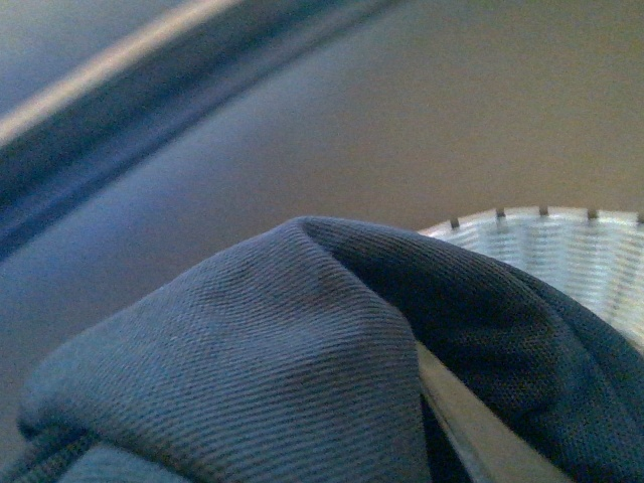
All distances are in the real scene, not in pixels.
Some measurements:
The distance separating the spot at (290, 240) and the spot at (200, 421) is roughly 0.038 metres.
The distance between the lens and the spot at (306, 318) is 0.072 metres.
From the lens, the spot at (505, 277) is about 0.086 metres away.
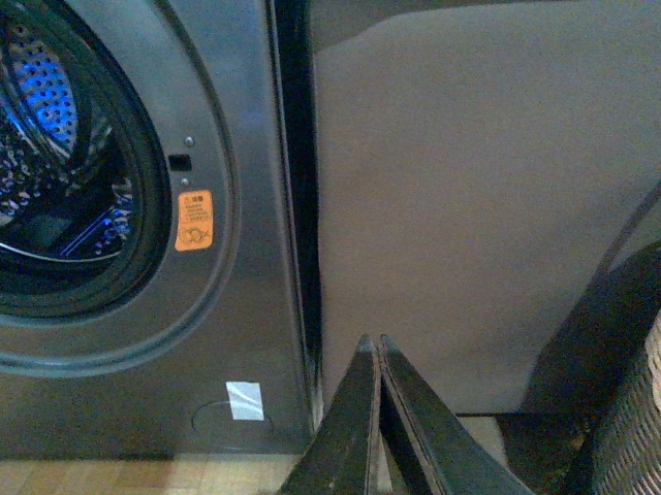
The distance separating the spot at (243, 393) and the spot at (554, 260) is roughly 0.379 metres.
The distance between the lens and the spot at (243, 393) is 0.500 metres.
From the lens, the spot at (211, 111) is about 0.320 metres away.
